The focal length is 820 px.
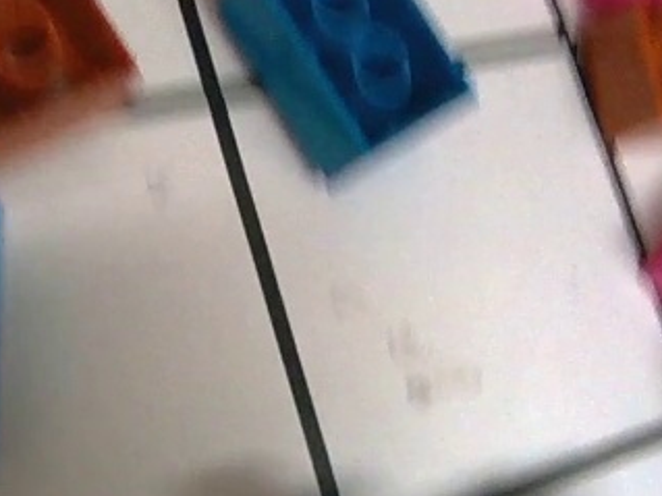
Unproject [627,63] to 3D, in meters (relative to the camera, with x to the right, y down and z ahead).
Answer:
(0.072, -0.045, 0.214)

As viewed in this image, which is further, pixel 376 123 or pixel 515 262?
pixel 515 262

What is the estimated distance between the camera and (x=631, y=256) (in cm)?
21.5

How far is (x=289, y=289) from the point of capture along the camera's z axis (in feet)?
0.571

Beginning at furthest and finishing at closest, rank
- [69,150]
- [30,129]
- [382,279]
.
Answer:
[382,279], [69,150], [30,129]

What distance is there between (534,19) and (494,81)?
0.077 ft

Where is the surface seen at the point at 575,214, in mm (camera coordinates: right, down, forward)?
(59, -8, 211)

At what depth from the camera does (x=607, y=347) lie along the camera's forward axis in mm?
205

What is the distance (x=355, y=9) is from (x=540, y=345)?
0.087m

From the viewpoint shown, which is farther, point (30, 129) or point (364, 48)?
point (364, 48)

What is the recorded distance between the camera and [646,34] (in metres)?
0.210

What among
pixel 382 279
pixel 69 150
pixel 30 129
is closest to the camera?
pixel 30 129

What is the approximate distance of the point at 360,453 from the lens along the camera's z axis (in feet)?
0.566

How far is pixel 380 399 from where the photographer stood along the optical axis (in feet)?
0.581

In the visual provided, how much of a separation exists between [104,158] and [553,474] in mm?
121

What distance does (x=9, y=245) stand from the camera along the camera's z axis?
15.1 centimetres

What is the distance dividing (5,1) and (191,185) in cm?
5.1

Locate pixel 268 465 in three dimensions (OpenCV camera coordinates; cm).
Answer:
(-1.3, 4.4, 16.3)

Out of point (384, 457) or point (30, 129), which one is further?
point (384, 457)

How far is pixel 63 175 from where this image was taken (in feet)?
0.522

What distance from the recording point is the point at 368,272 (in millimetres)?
183

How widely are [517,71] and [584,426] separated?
0.287 feet

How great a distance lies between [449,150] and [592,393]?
6.6 cm
